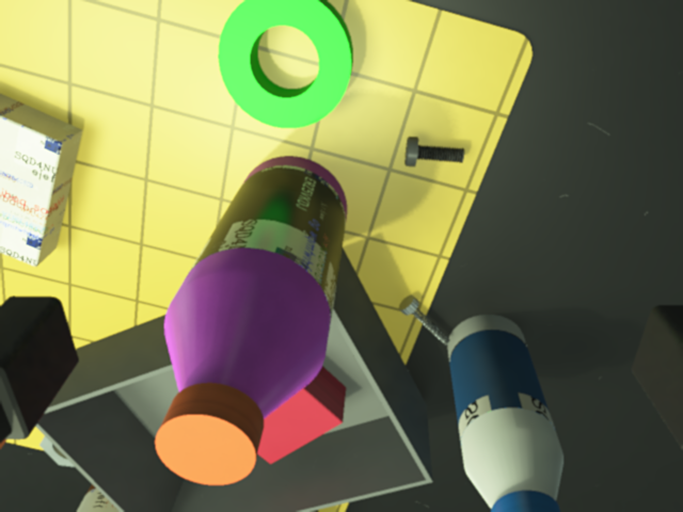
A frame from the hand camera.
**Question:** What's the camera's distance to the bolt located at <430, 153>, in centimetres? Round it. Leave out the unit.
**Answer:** 28

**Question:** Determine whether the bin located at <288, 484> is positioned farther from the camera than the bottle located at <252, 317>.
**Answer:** Yep

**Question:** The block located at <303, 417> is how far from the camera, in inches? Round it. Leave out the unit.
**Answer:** 13

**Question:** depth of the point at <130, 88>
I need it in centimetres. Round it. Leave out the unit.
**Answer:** 28

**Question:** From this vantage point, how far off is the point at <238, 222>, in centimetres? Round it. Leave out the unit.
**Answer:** 23

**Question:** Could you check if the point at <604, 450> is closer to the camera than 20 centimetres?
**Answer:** Nope

